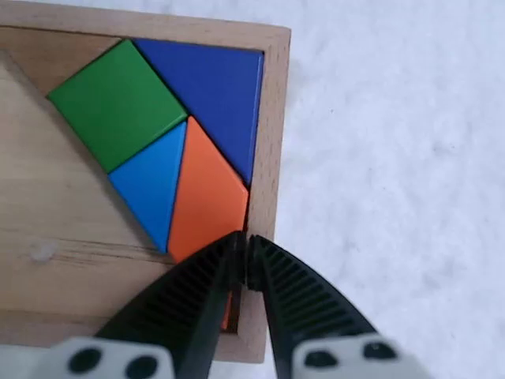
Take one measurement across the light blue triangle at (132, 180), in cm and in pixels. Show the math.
True size ≈ 2.5 cm
Opposite edges: (108, 176), (175, 187)
Size in pixels = √((175 − 108)² + (187 − 176)²) = 68 px
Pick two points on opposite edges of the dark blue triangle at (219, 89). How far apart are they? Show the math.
True size ≈ 3.6 cm
Opposite edges: (190, 113), (263, 54)
Size in pixels = √((263 − 190)² + (113 − 54)²) = 94 px
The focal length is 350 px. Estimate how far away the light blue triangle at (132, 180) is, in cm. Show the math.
Depth = focal length × true size / size in pixels = 350 × 2.5 / 68 = 12.9 cm
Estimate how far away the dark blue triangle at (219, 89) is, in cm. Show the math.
Depth = focal length × true size / size in pixels = 350 × 3.6 / 94 = 13.4 cm
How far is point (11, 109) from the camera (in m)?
0.137
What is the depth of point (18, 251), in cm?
13.3
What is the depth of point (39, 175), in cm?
13.5
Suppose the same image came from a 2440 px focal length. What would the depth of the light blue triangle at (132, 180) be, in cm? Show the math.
Depth = focal length × true size / size in pixels = 2440 × 2.5 / 68 = 89.7 cm
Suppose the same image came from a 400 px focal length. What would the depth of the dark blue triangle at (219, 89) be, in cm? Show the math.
Depth = focal length × true size / size in pixels = 400 × 3.6 / 94 = 15.3 cm
